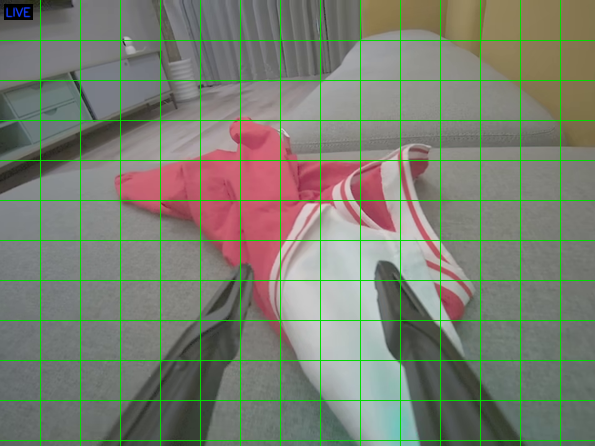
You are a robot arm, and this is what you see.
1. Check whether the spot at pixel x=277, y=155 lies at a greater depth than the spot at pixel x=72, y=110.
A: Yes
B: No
B: No
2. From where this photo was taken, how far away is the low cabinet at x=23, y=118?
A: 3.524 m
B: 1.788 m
B: 1.788 m
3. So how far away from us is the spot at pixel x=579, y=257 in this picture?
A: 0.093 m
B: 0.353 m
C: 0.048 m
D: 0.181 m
D: 0.181 m
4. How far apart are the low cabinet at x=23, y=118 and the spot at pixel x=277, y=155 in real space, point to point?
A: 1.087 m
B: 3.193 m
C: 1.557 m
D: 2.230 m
D: 2.230 m
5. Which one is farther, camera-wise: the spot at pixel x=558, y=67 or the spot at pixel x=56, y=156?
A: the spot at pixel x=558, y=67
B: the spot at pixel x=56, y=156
B: the spot at pixel x=56, y=156
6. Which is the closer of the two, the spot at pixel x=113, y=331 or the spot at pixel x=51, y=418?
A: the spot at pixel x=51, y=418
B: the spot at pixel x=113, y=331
A: the spot at pixel x=51, y=418
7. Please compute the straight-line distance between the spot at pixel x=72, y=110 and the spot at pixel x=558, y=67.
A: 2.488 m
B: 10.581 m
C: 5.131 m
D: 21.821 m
A: 2.488 m
